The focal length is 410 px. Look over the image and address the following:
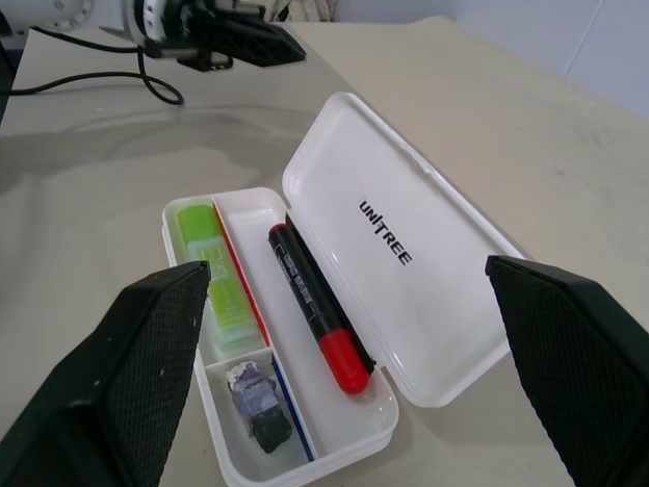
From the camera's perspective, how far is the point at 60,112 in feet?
1.274

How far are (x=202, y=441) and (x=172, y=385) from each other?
147mm

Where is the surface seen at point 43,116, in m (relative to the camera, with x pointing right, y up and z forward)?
(-0.267, 0.121, 0.382)

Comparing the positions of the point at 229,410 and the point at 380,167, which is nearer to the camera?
the point at 229,410

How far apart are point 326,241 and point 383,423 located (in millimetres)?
115

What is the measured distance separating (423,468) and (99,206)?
0.278m

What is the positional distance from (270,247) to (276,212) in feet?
0.101

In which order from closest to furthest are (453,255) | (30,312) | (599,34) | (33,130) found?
(453,255), (30,312), (33,130), (599,34)

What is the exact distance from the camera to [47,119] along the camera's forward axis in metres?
0.378

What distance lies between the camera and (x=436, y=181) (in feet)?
0.685

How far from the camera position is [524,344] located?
0.085 metres

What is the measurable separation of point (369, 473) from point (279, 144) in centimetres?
29.6

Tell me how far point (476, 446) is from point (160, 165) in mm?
310

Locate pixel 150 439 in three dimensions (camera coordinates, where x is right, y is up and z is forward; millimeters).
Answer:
(-28, -32, 66)

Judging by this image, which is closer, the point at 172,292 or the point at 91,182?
the point at 172,292

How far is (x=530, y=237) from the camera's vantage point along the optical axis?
1.127 ft

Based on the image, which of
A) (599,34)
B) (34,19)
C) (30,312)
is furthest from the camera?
(599,34)

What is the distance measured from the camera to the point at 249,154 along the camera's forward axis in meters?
0.378

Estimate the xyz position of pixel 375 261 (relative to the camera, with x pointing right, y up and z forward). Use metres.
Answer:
(0.030, -0.010, 0.239)

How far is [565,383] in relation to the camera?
7.2 cm

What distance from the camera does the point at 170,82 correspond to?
460 millimetres

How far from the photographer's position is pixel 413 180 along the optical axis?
0.735 ft
